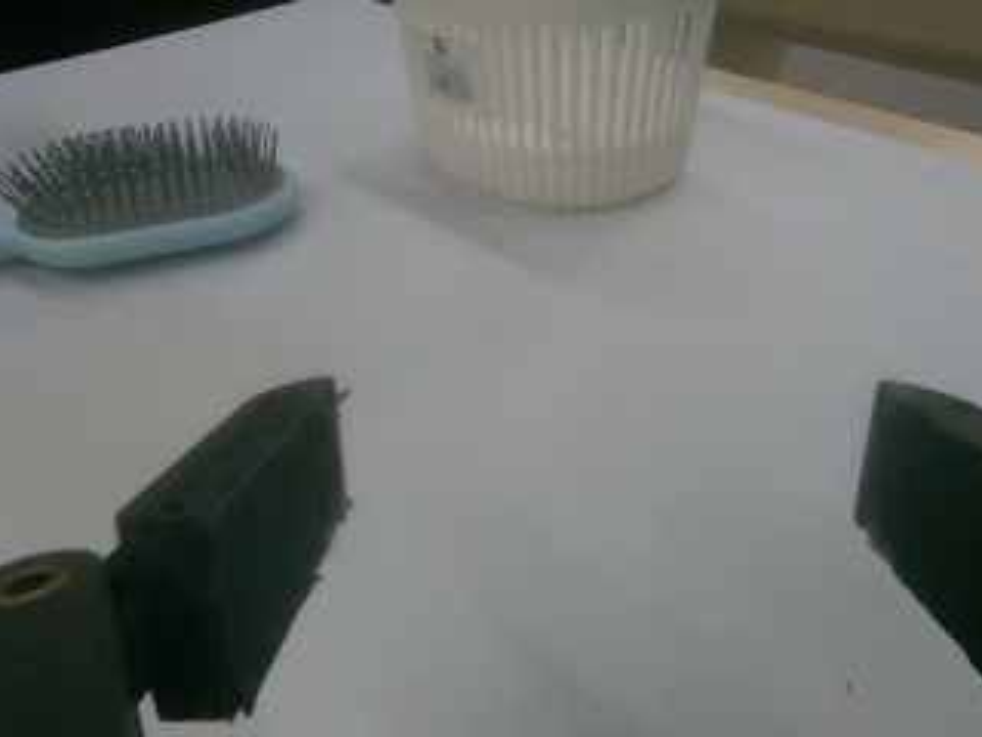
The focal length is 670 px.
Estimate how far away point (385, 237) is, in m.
0.302
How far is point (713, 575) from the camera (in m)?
0.181
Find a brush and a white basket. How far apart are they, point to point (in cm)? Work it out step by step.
Brush: pixel (142, 191), depth ≈ 28.2 cm
White basket: pixel (556, 93), depth ≈ 28.0 cm
Difference in the image plane ≈ 18.1 cm
Depth difference = 28.2 - 28.0 = 0.2 cm
Distance = √(difference in the image plane² + depth difference²) = √(18.1² + 0.2²) = 18.1 cm
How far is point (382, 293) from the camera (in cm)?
27.2
